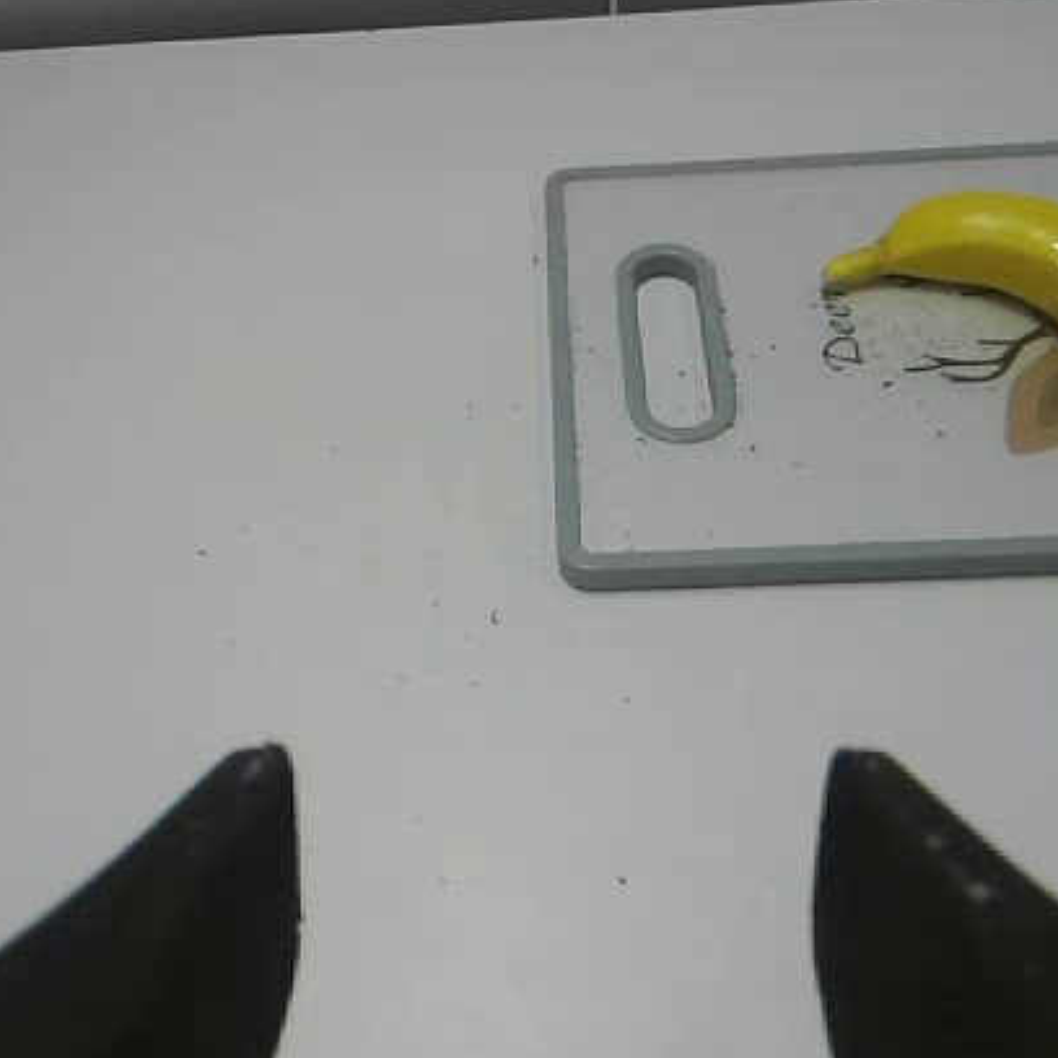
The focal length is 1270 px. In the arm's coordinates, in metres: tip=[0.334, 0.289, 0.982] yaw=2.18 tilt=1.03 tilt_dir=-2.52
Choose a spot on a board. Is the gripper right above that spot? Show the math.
Board: at (735, 532)
Going straight down, the gripper lands: below the picture
Offset right in the picture ≈ 0.062 m
Offset up in the picture ≈ 0.211 m
Picture right, in the arm's axes = (cos(yaw), sin(yaw)) = (cos(2.18), sin(2.18)) = (-0.572, 0.820)
Picture up, in the arm's axes = (-sin(yaw), cos(yaw)) = (-0.820, -0.572)
Move = offset right · picture right + offset up · picture up = 0.062 · (-0.572, 0.820) + 0.211 · (-0.820, -0.572) = (-0.208, -0.070) m
New position = tip + move = (0.334, 0.289) + (-0.208, -0.070) = (0.126, 0.219) m
Distance to move = √((-0.208)² + (-0.070)²) = 0.219 m
Lined up (within 0.02 m)? 0.219 ≥ 0.02, so no
